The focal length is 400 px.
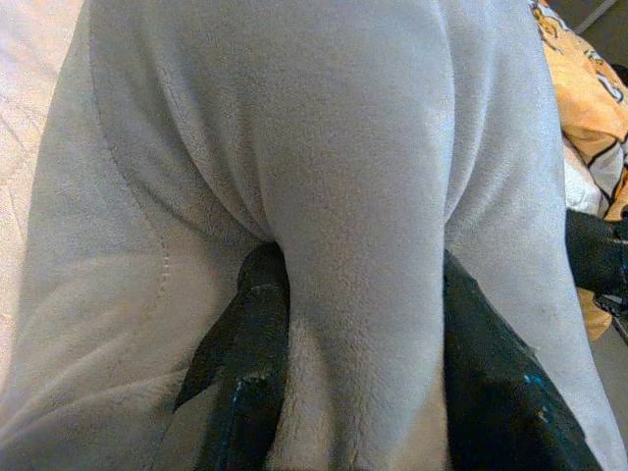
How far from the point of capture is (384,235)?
0.063 metres

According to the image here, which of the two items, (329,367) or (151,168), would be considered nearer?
(329,367)

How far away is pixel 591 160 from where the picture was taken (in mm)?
799

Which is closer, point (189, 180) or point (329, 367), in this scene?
point (329, 367)

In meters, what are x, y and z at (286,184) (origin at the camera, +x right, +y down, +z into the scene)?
(-0.006, -0.010, 0.073)

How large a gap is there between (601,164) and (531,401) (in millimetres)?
919

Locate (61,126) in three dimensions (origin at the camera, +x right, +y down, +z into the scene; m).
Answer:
(-0.071, -0.031, 0.110)

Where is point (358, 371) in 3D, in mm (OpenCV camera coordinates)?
(6, 20, 61)

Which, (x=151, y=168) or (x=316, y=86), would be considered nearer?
(x=316, y=86)

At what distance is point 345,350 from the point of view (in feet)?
0.204

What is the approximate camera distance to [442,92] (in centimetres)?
7.3

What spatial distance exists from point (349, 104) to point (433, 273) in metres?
0.031

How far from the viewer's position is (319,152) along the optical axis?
0.067 meters

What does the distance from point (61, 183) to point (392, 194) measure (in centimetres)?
9.2

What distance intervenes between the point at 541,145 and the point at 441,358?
7.3 cm

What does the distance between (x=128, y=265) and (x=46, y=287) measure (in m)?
0.021

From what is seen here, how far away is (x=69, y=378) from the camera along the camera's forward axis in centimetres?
8.3

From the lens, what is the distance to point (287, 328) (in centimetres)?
6.6

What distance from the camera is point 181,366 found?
81mm

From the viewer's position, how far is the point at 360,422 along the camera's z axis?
5.9 cm

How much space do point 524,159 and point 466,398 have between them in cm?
6.8
